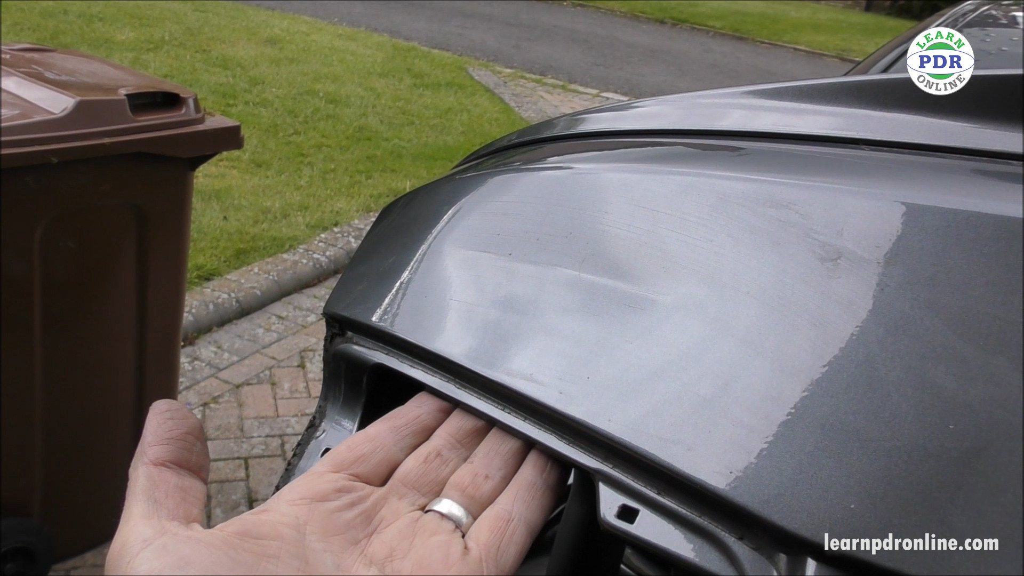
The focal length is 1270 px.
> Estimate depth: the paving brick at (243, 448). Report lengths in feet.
about 10.1 feet
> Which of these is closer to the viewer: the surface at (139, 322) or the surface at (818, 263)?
the surface at (818, 263)
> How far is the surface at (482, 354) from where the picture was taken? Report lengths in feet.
about 5.9 feet
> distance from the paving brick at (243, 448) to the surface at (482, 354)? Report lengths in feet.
about 4.8 feet
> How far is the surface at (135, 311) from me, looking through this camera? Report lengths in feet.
about 8.4 feet
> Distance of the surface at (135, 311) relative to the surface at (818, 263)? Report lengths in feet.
about 4.9 feet
